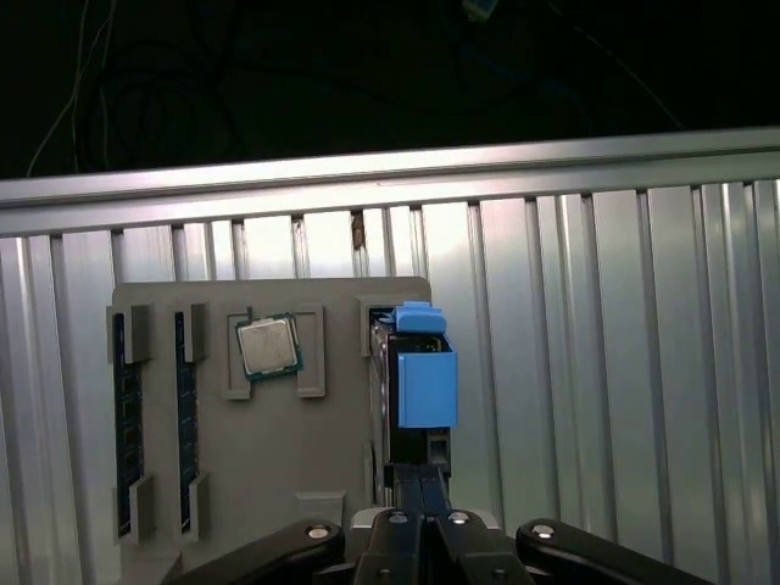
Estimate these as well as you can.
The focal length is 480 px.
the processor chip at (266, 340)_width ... 4 centimeters
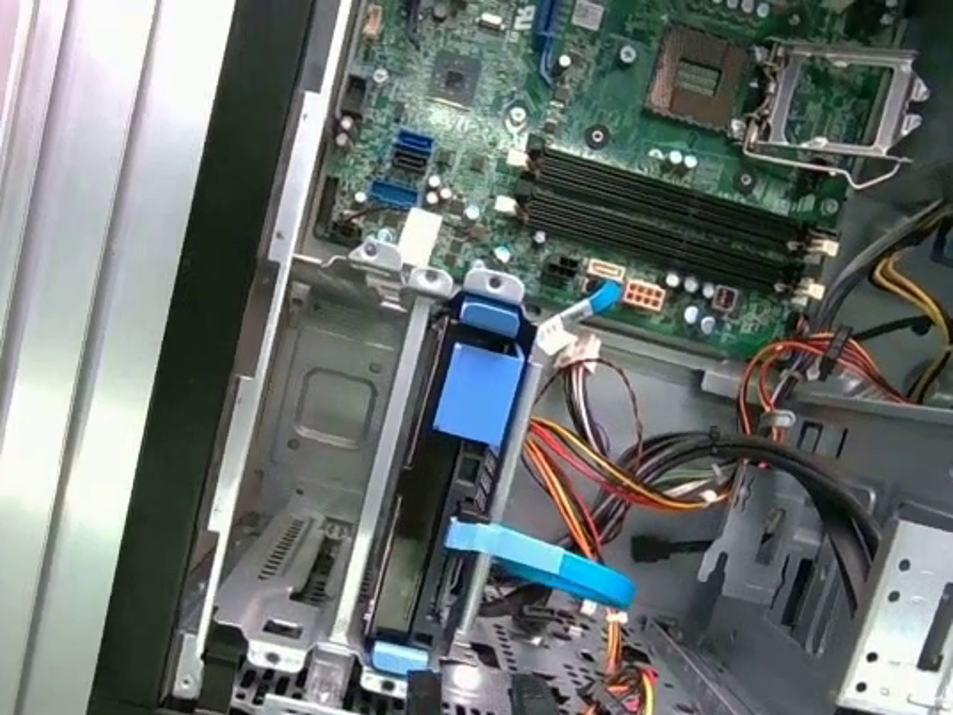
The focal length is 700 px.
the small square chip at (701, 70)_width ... 4 centimeters
